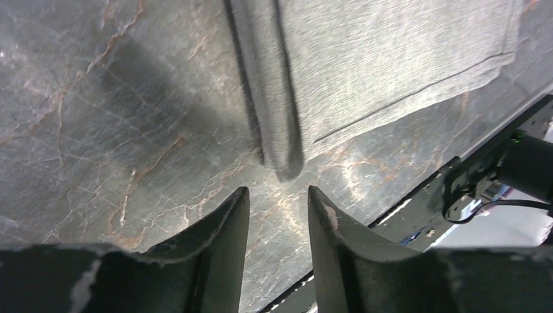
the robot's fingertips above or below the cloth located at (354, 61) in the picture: below
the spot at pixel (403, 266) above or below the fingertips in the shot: below
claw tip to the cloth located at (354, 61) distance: 4 inches
